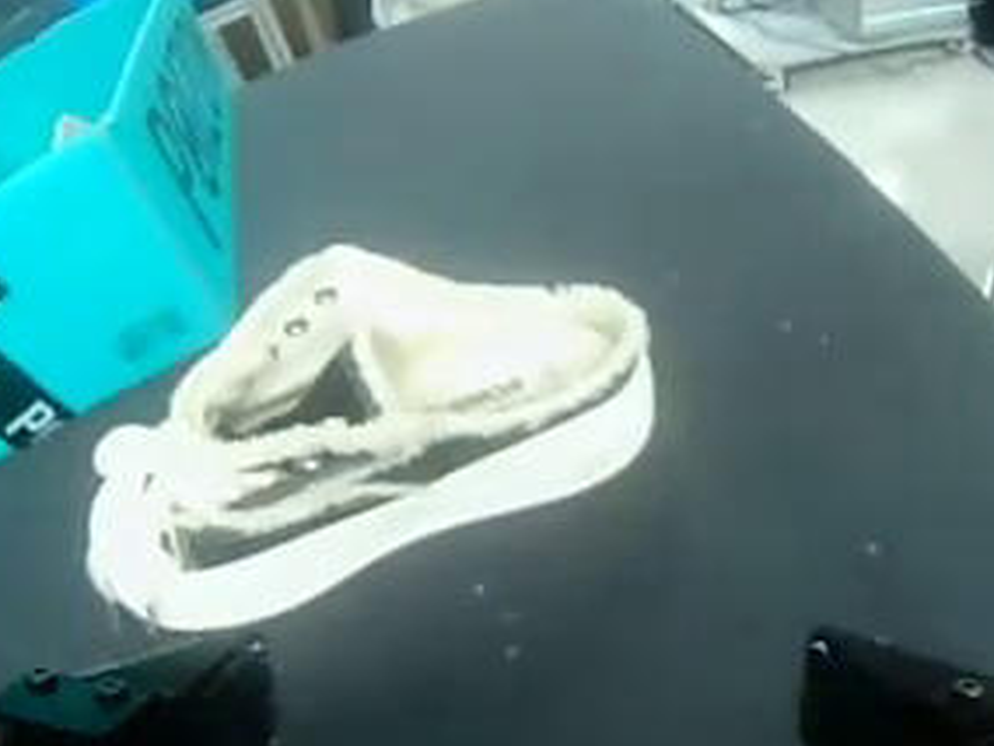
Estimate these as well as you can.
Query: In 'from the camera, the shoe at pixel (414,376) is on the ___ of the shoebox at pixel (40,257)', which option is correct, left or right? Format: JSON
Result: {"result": "right"}
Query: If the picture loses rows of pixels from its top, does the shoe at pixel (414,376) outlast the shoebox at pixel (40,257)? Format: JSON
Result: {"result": "yes"}
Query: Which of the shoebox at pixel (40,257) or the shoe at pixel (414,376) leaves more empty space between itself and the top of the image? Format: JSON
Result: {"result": "the shoe"}
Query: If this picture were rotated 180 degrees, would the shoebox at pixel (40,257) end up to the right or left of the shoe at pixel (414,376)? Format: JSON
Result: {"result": "right"}
